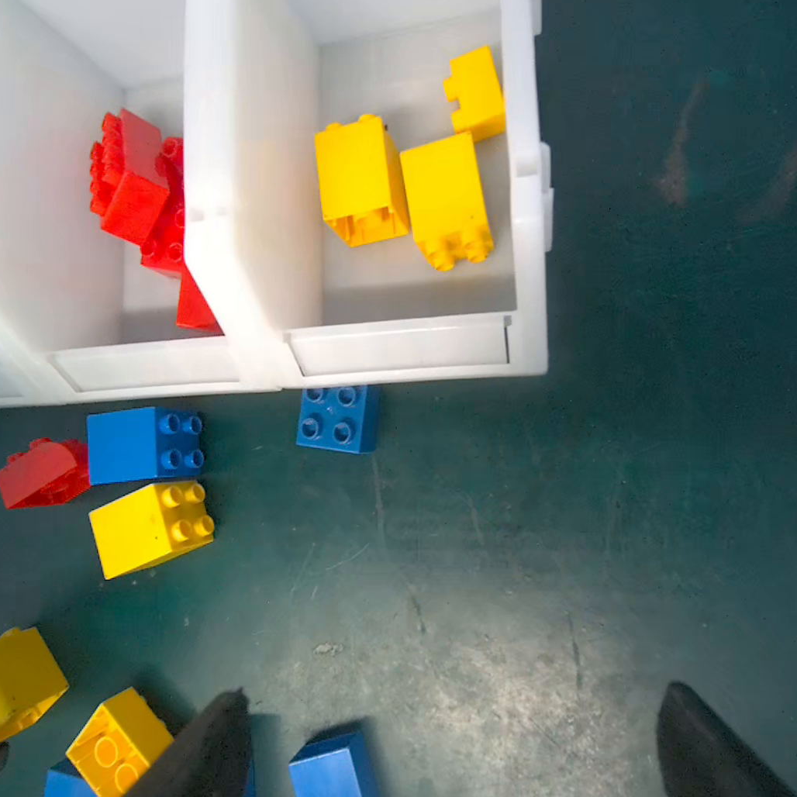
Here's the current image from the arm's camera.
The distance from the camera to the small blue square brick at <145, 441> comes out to twenty-five centimetres.
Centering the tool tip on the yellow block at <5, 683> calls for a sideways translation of twenty-two centimetres to the left.
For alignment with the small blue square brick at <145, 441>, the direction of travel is left.
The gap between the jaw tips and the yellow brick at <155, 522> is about twenty centimetres.
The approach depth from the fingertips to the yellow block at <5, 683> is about twelve centimetres.
